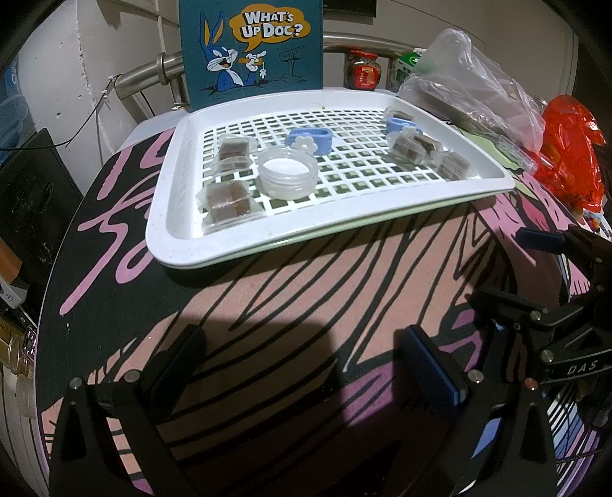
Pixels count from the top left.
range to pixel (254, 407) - 92mm
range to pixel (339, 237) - 153mm
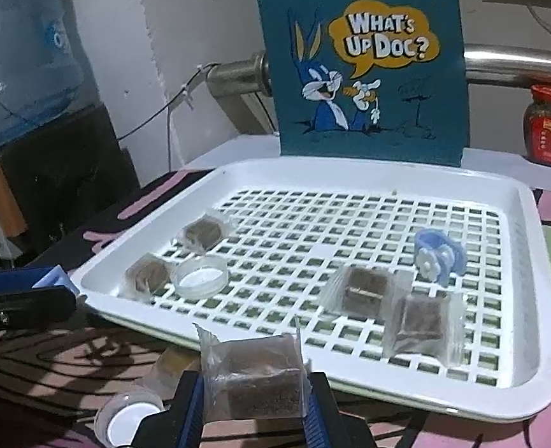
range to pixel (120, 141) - 679mm
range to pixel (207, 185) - 400mm
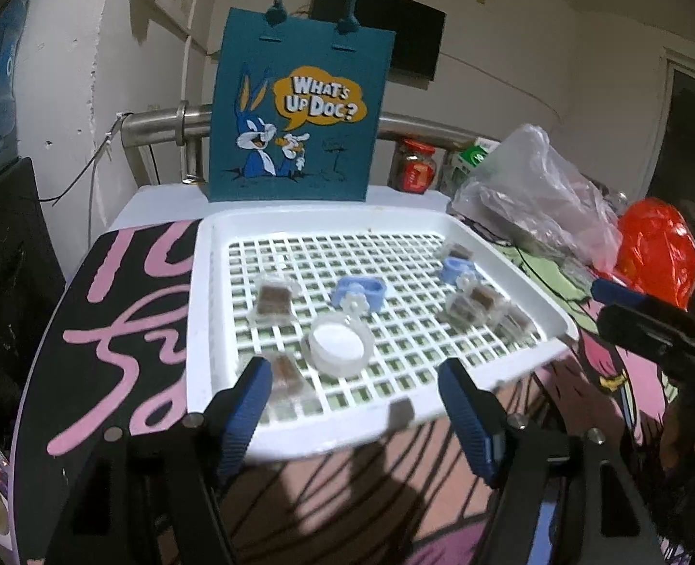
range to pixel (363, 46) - 346mm
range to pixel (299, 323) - 215mm
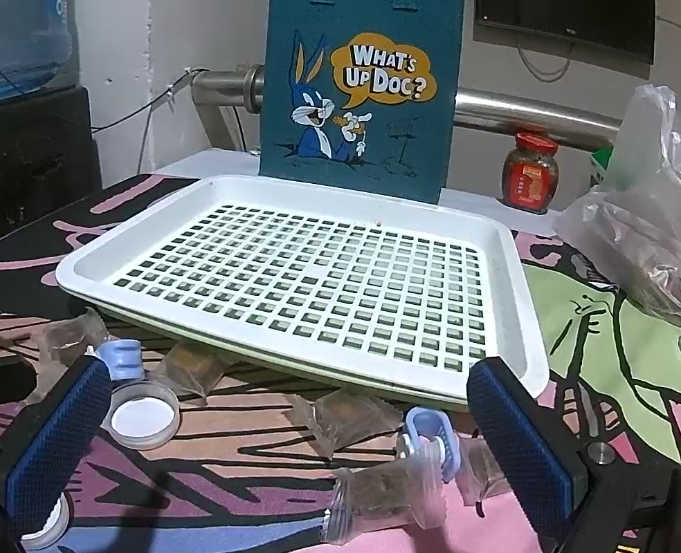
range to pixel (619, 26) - 1136mm
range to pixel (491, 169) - 1588mm
